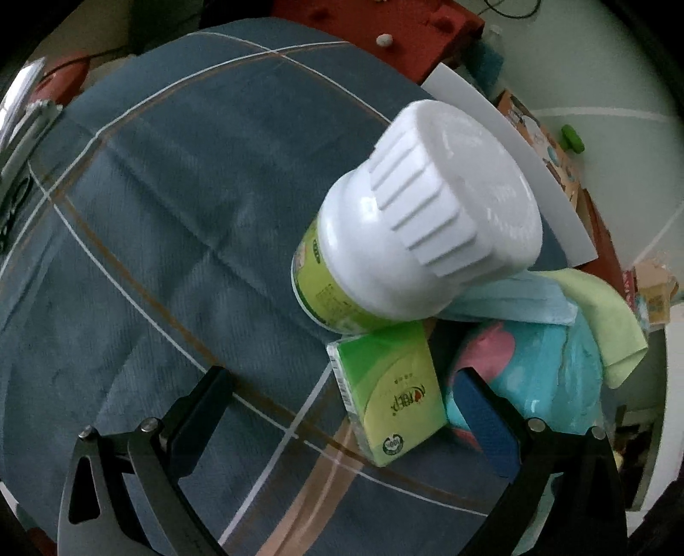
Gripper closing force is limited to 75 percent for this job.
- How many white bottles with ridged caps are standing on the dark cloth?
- Just one
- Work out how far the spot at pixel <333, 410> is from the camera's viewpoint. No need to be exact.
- 5 inches
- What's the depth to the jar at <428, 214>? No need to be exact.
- 2 inches
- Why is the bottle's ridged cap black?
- It isn't; the cap is white.
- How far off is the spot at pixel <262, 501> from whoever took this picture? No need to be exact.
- 4 inches
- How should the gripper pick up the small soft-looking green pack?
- Close the fingers gently on its sides so the pack isn't crushed.
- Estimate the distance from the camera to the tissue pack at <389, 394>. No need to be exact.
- 4 inches
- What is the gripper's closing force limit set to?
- The closing force limit is set to 75 percent.
